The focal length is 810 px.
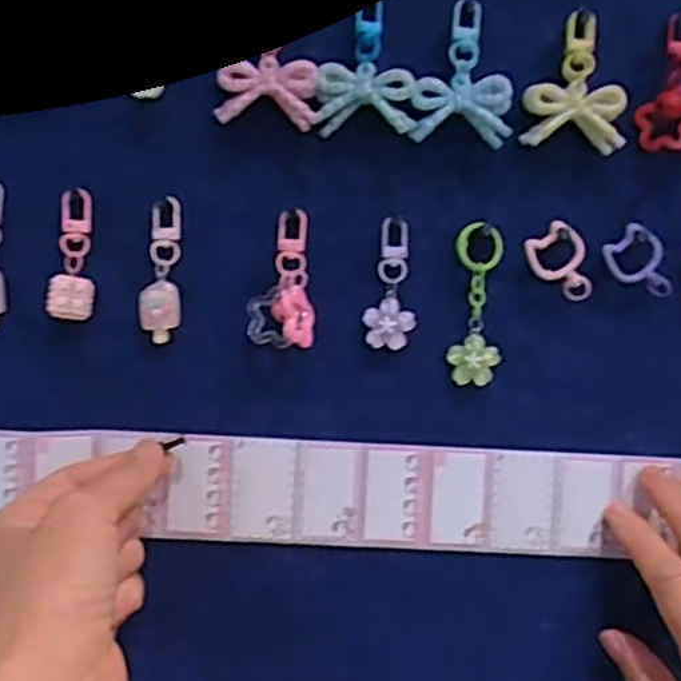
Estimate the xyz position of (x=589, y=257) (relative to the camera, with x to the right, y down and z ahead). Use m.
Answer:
(0.121, -0.041, 0.394)

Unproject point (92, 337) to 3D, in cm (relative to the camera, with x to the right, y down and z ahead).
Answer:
(-12.0, -0.2, 39.1)

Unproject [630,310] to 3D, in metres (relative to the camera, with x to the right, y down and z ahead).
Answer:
(0.144, -0.015, 0.402)

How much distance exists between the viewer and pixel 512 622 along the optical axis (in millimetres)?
404

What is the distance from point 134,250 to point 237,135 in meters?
0.07

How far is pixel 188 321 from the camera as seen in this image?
39.3 cm

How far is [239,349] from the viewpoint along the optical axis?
1.294 ft

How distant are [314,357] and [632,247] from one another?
6.45 inches

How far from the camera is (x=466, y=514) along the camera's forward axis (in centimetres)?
40.4

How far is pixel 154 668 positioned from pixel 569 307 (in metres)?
0.27

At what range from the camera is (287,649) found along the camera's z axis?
40.0cm

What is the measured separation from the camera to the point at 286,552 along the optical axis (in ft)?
1.31

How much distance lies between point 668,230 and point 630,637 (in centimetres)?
19.7

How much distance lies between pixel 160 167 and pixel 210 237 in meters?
0.04

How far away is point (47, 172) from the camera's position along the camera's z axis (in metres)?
0.38

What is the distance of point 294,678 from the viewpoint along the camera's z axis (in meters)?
0.40

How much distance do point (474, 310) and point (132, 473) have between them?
0.18 m

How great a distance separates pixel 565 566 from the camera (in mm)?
403
